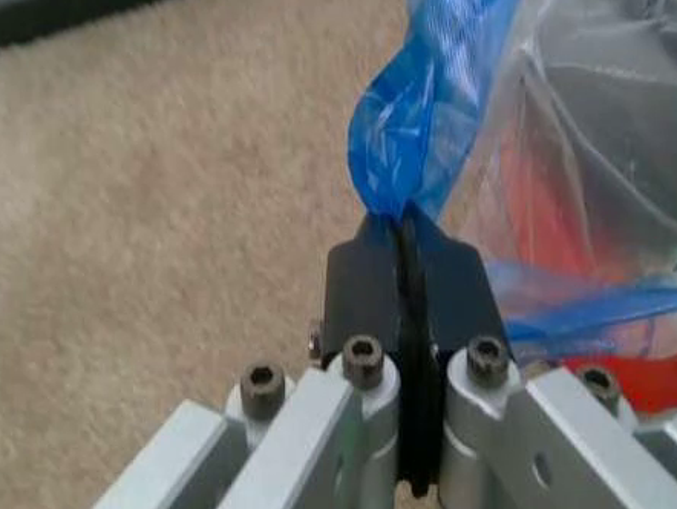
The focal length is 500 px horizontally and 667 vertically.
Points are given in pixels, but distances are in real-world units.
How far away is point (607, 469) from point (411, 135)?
7.9 cm

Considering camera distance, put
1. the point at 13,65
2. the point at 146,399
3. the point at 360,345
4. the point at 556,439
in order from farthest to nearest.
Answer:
the point at 13,65 → the point at 146,399 → the point at 360,345 → the point at 556,439

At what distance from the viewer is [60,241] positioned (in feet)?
1.453

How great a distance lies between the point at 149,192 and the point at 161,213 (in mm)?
23

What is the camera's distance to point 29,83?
1.690 ft

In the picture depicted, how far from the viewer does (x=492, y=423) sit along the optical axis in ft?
0.274

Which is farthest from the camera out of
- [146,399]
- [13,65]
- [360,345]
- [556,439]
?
[13,65]

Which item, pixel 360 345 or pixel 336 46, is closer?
pixel 360 345

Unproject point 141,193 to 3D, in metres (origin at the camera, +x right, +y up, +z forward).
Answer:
(-0.176, 0.041, 0.445)

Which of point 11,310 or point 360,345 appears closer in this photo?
point 360,345

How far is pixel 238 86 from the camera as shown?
0.463 meters

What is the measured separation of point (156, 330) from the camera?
39.9 centimetres

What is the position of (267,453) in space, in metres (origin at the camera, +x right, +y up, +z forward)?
(-0.010, -0.020, 0.069)

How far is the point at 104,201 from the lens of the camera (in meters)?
0.449

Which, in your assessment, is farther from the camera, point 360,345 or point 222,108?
point 222,108

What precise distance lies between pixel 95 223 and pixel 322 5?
259mm

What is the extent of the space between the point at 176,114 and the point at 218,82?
0.147ft

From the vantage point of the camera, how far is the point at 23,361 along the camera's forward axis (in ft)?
1.346

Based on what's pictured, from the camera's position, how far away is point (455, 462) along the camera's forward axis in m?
0.091

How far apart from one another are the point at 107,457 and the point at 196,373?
0.077 meters

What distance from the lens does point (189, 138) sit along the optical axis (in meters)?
0.454

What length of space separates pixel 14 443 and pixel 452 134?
1.321 feet

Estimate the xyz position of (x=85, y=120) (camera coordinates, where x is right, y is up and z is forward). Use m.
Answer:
(-0.248, 0.099, 0.485)
